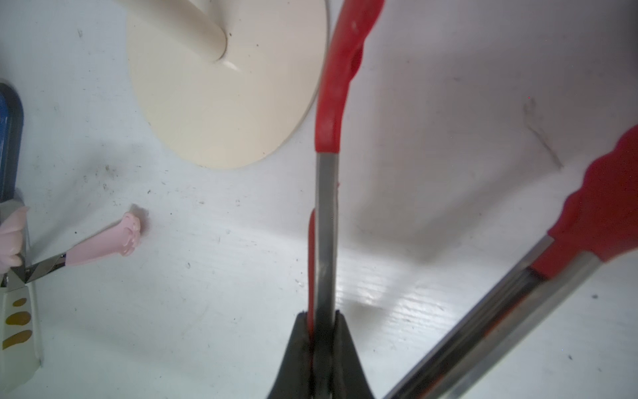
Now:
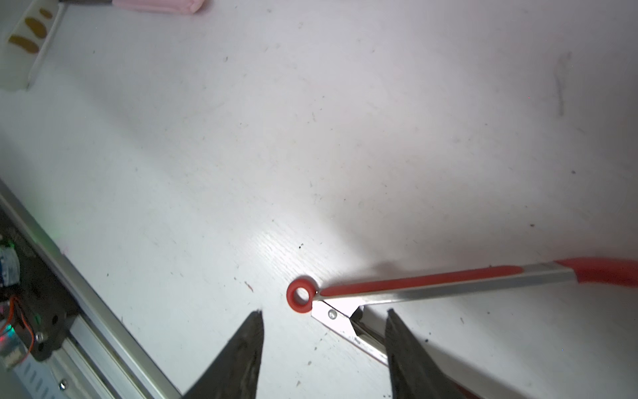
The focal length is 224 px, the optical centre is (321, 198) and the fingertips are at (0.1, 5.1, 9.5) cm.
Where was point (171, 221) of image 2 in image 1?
out of view
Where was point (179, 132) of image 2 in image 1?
[185, 348]
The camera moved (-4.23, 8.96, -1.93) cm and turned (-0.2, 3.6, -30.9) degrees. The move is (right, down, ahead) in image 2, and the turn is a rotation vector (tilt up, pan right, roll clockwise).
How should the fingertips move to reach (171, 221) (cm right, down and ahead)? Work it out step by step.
Same point in image 1: out of view, so can't triangulate
Depth by eye ~ 19.4 cm
Right of the camera = (x - centre x) * depth / focal length = (171 - 321) * 19.4 / 224 = -13.0 cm
Down from the camera = (y - centre y) * depth / focal length = (221 - 198) * 19.4 / 224 = 2.0 cm
From the fingertips = (right, down, depth) - fingertips = (-13.0, 2.0, 19.4) - (0.1, 5.1, 9.5) = (-13.1, -3.1, 9.9) cm
Between the fingers? no
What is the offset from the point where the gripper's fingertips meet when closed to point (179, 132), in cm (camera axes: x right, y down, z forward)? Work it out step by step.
Same point in image 1: (185, 348)
Lens distortion: small, but non-square pixels can throw off triangulation
Depth by eye ~ 19.0 cm
Right of the camera ~ -12.0 cm
Down from the camera ~ -5.2 cm
From the fingertips = (right, down, depth) - fingertips = (-12.0, -5.2, 19.0) - (0.1, 5.1, 9.5) = (-12.1, -10.3, 9.5) cm
Between the fingers? no
